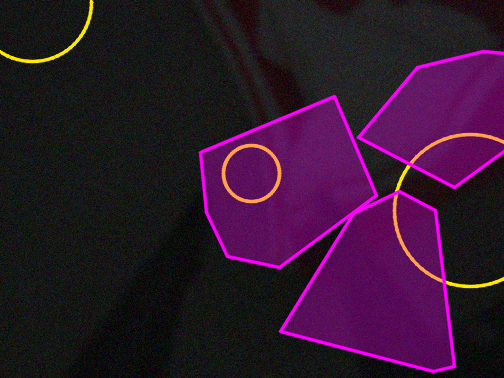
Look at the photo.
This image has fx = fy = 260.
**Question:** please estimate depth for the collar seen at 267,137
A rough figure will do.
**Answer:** approx. 0.13 metres

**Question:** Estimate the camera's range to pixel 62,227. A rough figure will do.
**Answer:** approx. 0.13 metres

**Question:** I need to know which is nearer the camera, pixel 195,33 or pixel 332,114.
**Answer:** pixel 332,114

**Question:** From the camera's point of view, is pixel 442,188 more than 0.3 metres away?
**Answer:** no

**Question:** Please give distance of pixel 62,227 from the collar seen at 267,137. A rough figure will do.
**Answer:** approx. 0.11 metres

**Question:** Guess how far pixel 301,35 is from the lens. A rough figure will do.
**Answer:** approx. 0.11 metres

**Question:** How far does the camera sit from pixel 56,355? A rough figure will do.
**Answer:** approx. 0.13 metres

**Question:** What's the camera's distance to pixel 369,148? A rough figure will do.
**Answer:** approx. 0.12 metres

